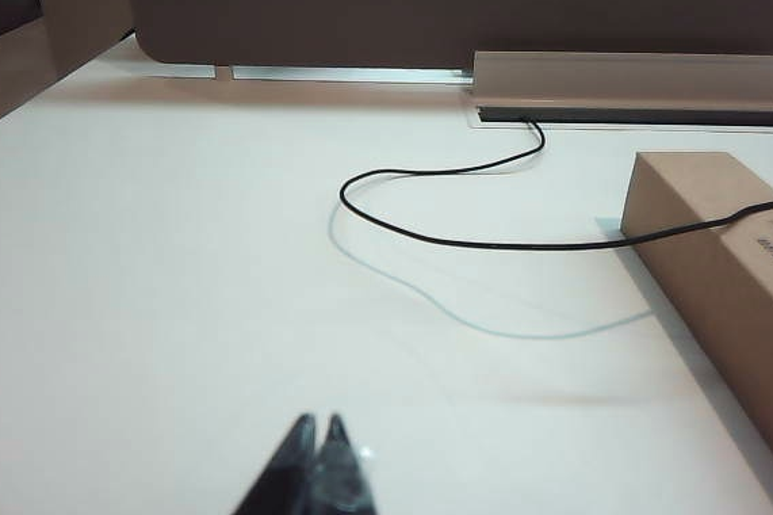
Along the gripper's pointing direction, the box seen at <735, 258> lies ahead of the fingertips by 20 centimeters.
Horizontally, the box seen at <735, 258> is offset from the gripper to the right.
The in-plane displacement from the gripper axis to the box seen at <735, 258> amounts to 19 centimeters to the right and 11 centimeters down.
